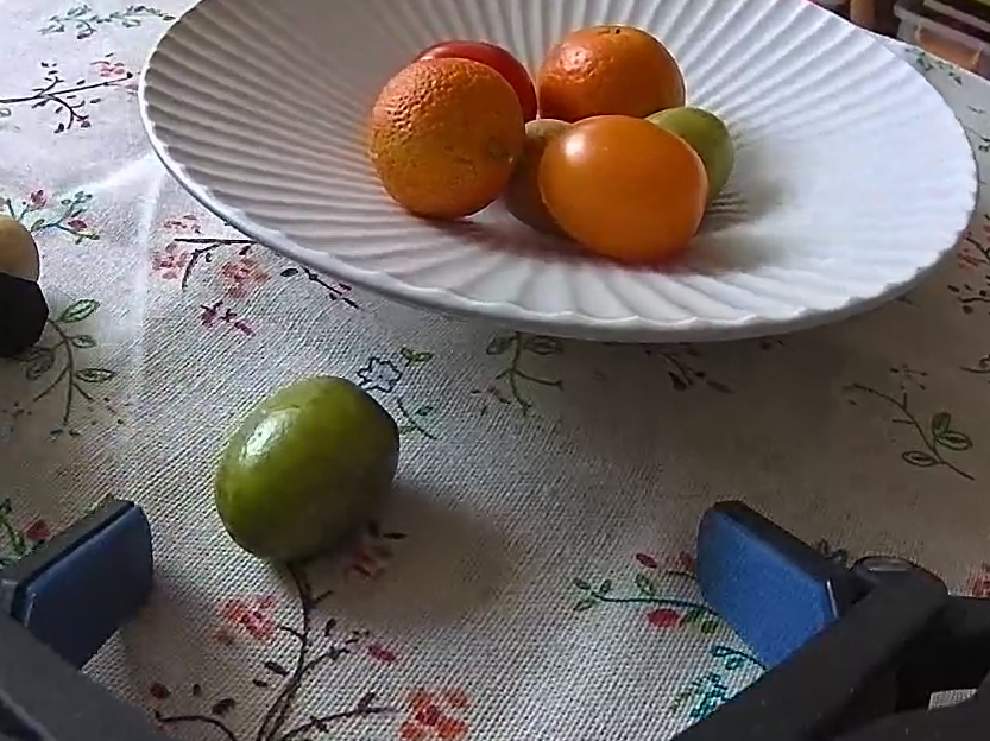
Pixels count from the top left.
With the green fruit at 307,468 as the fixed target, is the white ribbed plate at 847,124 moved down or up in the image? -> Down
which direction does the green fruit at 307,468 need to be dragged to reach the white ribbed plate at 847,124, right or left? -> Right
In camera depth, does carrying the green fruit at 307,468 to the white ribbed plate at 847,124 take it farther from the lens or closer to the lens? -> Farther
Check this for me: is the green fruit at 307,468 narrower than 5 centimeters? Reply YES or NO. -> YES
